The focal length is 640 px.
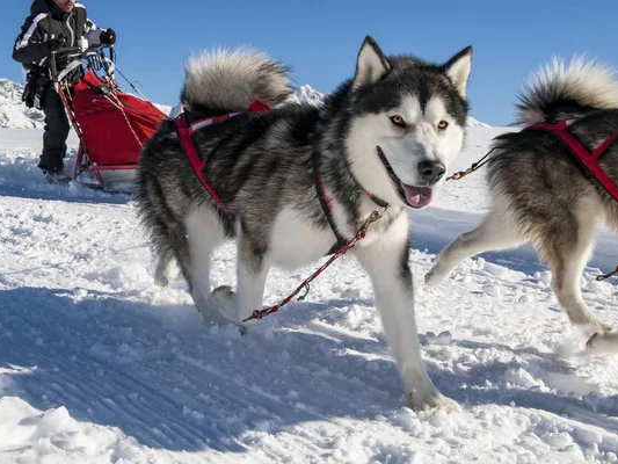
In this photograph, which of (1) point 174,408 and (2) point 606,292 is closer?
(1) point 174,408

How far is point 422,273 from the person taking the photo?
3884mm

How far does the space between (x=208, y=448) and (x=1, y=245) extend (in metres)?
2.76

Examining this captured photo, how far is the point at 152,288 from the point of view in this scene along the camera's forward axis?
329 cm

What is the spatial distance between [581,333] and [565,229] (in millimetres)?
470

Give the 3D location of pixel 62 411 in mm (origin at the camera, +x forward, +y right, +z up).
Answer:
(1695, -646, -469)

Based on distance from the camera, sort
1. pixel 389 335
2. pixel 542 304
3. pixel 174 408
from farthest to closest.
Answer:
1. pixel 542 304
2. pixel 389 335
3. pixel 174 408

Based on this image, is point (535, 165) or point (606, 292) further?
point (606, 292)

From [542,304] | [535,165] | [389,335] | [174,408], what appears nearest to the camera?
[174,408]

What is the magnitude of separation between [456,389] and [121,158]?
167 inches

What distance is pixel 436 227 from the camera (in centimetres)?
481

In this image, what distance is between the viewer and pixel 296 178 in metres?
2.40

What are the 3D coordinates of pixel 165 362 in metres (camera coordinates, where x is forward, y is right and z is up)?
(2.34, -0.52, -0.47)

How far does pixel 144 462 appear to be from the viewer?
5.13 feet

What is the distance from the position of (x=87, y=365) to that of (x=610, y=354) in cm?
200

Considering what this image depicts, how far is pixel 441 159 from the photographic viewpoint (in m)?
1.97

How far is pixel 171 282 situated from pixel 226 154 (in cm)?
91

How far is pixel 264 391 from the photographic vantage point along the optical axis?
84.9 inches

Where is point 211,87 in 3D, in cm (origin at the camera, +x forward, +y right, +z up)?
(309, -47, 69)

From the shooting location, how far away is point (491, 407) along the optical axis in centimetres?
214

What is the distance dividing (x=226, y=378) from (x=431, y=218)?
119 inches

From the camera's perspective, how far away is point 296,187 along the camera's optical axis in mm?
2381
